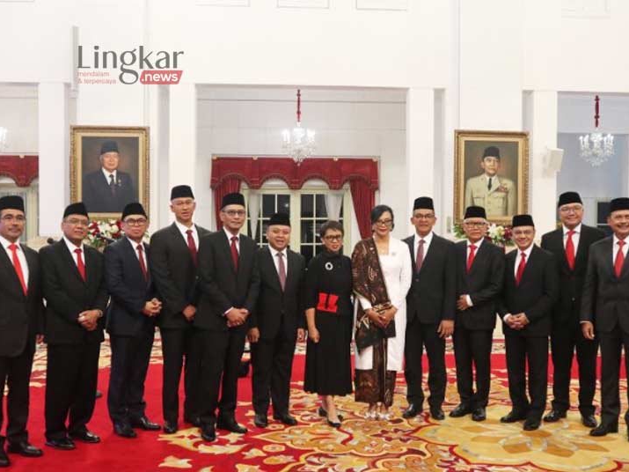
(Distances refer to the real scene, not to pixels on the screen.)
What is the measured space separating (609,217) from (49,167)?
7.57 metres

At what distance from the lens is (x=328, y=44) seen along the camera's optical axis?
965 centimetres

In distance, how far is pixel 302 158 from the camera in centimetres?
1241

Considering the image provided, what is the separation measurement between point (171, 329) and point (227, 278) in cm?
58

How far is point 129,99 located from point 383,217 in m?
5.66

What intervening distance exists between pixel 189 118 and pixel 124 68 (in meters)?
1.15

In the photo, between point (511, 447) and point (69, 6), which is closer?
point (511, 447)

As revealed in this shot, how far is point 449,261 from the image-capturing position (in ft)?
17.3

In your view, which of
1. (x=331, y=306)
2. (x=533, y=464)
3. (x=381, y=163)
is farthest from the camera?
(x=381, y=163)

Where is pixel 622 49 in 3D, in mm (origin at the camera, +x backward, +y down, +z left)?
(-9988, -2854, -4723)

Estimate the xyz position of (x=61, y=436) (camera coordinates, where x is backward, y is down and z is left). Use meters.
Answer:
(-4.43, 1.36, 1.73)

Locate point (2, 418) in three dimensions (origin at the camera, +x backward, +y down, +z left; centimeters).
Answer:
(-423, 119, 203)

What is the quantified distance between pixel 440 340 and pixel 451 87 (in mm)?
5629

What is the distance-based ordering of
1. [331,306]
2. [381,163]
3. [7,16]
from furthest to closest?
[381,163]
[7,16]
[331,306]

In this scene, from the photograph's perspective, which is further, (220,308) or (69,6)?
(69,6)

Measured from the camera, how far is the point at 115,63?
9.37 m

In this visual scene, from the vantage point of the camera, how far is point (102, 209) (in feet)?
30.2

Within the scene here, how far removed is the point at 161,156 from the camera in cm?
1042

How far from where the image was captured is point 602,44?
9.96 metres

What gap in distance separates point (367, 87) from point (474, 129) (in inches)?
68.0

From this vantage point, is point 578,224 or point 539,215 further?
point 539,215

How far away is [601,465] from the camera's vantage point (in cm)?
417

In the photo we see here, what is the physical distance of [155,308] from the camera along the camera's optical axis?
4.80 metres
